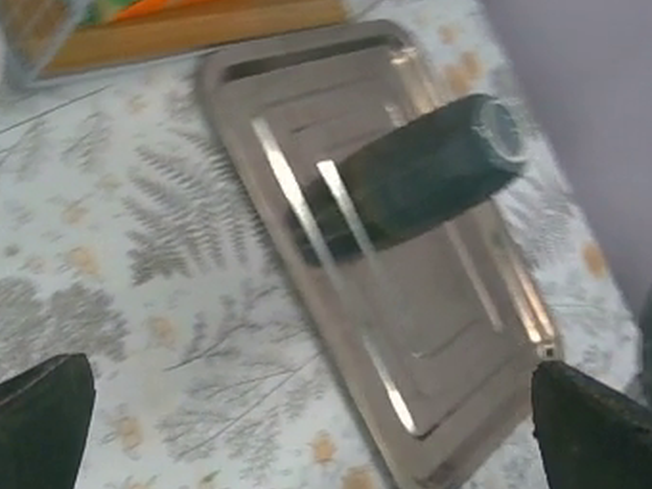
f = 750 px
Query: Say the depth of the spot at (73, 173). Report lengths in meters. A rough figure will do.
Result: roughly 0.42 meters
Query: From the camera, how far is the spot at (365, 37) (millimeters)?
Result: roughly 631 millimeters
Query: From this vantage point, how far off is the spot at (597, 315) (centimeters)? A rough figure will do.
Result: roughly 76 centimeters
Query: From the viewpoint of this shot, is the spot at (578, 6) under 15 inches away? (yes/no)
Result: no
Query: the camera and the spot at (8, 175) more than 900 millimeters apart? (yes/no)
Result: no
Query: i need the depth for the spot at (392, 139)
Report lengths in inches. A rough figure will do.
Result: roughly 22 inches
